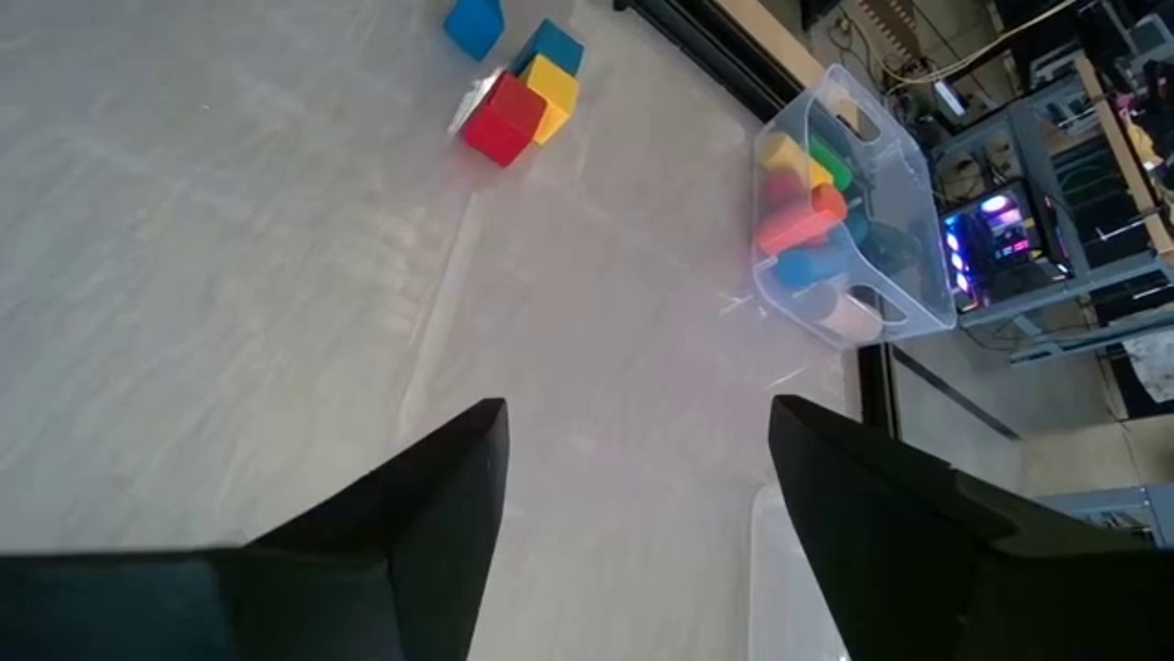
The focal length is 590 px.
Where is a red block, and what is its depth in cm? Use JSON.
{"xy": [499, 131], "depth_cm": 30.8}
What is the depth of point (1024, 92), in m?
3.269
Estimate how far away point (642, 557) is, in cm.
29.5
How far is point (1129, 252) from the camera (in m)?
2.567
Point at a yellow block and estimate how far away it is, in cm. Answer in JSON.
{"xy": [556, 85], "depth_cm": 32.8}
